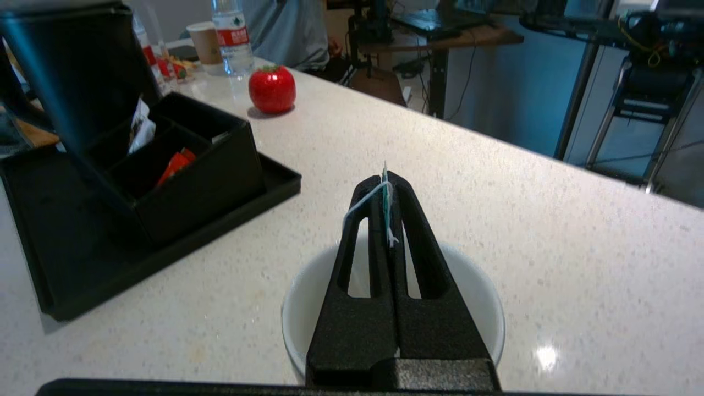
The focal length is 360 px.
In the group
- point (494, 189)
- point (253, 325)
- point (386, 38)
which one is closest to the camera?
point (253, 325)

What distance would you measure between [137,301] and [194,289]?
4.6cm

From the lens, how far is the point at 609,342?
227mm

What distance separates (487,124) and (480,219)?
4.900 feet

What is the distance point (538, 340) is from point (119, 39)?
49.8 cm

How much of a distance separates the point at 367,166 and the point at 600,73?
4.177 feet

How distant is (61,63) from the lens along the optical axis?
0.372m

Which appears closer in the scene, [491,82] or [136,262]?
[136,262]

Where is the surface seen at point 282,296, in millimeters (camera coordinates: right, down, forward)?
(-56, 75, 278)

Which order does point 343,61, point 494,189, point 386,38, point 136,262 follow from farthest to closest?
1. point 343,61
2. point 386,38
3. point 494,189
4. point 136,262

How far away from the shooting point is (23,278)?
318 mm

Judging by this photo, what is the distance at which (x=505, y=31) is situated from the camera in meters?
1.161

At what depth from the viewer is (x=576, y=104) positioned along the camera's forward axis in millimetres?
1348

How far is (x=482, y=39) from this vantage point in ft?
3.574

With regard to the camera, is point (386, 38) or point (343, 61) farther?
point (343, 61)

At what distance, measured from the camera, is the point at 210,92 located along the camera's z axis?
0.705m

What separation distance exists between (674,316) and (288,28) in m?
1.232

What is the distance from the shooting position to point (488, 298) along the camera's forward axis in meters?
0.149

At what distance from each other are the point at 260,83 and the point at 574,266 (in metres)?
0.488

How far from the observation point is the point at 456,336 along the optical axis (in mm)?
74

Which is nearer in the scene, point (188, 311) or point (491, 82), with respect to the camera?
point (188, 311)

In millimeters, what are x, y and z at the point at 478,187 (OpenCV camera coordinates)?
(131, -13, 375)

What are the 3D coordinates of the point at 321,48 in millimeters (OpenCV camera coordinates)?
(-121, -555, 1297)
